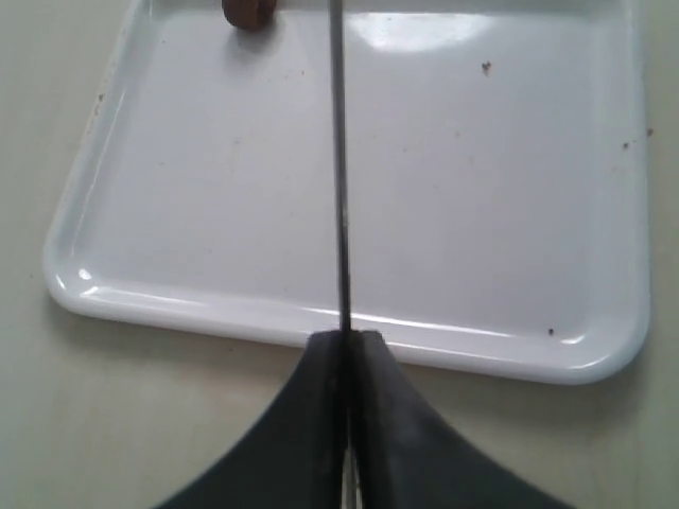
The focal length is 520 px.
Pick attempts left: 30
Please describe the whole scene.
A shiny white tray with rounded corners and a few dark specks lies on a pale surface. A thin grey rod runs up the middle of the view from the dark gripper fingers at the bottom. Part of a small reddish-brown object shows at the top edge.
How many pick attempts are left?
30 pick attempts
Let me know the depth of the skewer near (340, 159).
24.1 centimeters.
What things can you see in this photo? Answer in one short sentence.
A white tray, a thin grey rod, a small reddish-brown object and dark gripper fingers are in view.
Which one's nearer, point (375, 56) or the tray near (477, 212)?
The tray near (477, 212).
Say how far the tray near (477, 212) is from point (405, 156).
4.2 centimeters.
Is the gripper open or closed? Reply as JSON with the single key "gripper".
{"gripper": "closed"}
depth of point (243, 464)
6.9 centimeters.
